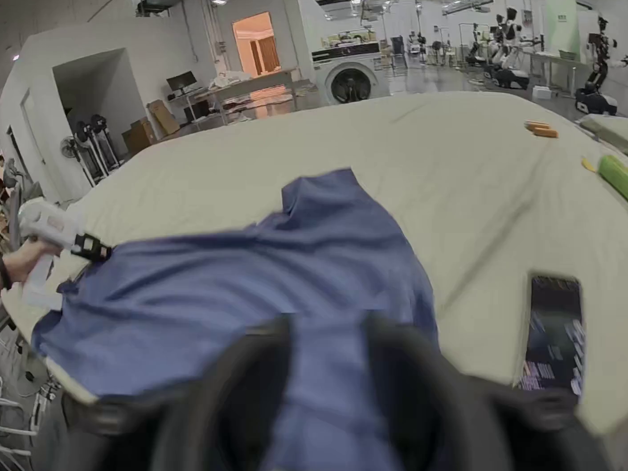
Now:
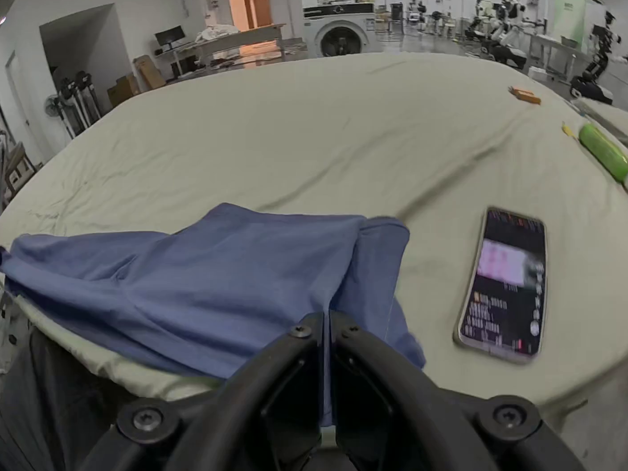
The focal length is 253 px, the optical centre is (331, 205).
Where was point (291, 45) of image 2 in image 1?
[300, 87]
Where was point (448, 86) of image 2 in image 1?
[469, 131]
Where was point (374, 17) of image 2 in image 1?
[380, 56]
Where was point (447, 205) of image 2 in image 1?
[492, 276]
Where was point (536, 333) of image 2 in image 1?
[577, 392]
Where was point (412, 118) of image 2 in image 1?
[444, 176]
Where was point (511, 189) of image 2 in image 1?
[547, 248]
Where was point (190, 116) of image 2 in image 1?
[213, 175]
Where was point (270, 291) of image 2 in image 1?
[335, 384]
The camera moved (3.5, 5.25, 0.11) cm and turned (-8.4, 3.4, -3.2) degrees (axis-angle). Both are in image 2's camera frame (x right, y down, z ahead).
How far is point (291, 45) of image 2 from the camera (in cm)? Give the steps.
In image 1: (300, 87)
Lens distortion: too large to triangulate
Depth by eye ≈ 562.1 cm
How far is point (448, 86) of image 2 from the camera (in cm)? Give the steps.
In image 1: (469, 131)
Lens distortion: too large to triangulate
Depth by eye ≈ 57.0 cm
